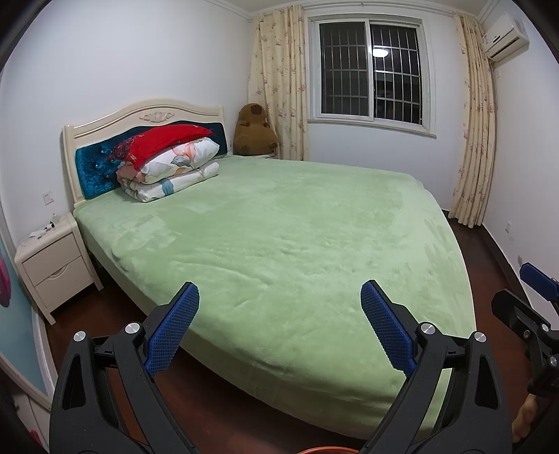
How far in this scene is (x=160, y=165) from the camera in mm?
1023

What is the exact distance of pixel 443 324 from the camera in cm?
27.8

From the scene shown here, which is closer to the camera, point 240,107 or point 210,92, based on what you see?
point 210,92

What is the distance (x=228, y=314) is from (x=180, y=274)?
0.184 m

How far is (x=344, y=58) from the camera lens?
2.000m

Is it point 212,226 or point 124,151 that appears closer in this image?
point 212,226

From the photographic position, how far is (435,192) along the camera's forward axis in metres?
1.952

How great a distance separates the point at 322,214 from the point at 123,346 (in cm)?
75.6

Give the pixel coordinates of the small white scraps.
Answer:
[38, 233]

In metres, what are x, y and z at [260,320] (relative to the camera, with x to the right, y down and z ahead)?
(-0.037, 0.161, 0.351)

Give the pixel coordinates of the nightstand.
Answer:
[52, 260]

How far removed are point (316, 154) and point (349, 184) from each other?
1.444 m

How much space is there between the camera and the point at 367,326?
0.317 m

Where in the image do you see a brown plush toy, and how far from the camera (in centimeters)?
(253,131), 231.8 centimeters

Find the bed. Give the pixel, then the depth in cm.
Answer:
(279, 238), 62.2 cm

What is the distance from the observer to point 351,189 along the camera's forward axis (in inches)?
42.23

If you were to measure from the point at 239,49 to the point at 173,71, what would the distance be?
107.9 centimetres

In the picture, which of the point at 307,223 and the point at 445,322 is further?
the point at 307,223

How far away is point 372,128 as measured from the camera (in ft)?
6.775

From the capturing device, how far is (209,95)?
1886mm

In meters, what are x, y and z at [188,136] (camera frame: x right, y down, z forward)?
(-0.589, -0.586, 1.199)
